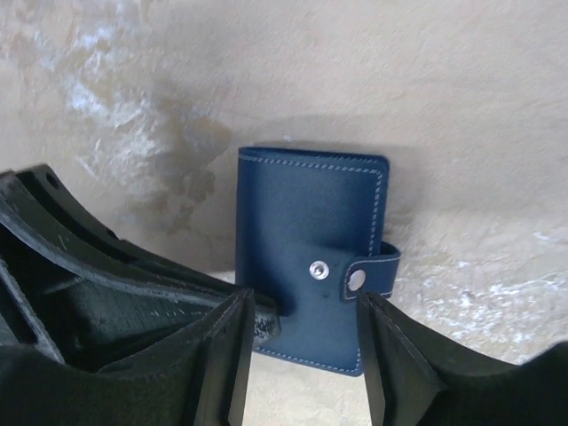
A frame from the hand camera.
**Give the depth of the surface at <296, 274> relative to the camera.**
About 18.7 cm.

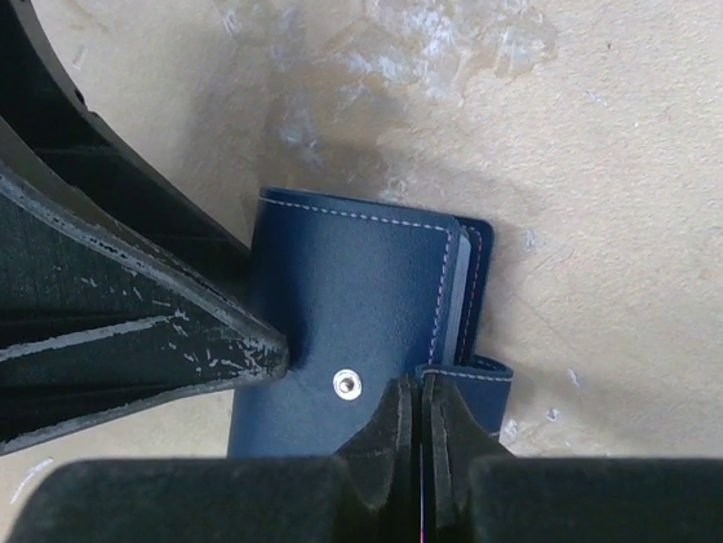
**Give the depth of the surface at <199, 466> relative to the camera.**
About 3.6 cm.

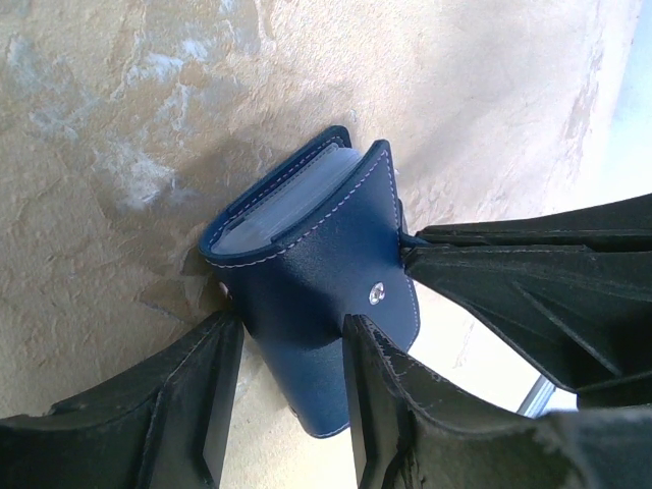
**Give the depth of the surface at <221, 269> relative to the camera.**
About 12.9 cm.

